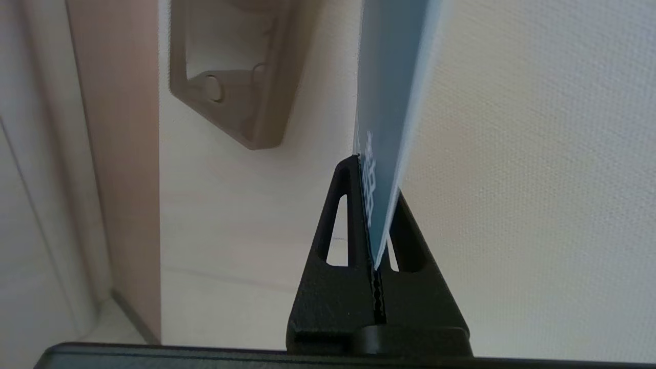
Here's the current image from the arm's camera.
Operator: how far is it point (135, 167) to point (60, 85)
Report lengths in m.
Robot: 0.150
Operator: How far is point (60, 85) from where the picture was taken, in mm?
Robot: 470
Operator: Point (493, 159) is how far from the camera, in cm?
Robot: 11.6
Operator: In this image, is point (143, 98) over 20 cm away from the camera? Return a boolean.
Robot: true
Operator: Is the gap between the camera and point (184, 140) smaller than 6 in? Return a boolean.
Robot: false
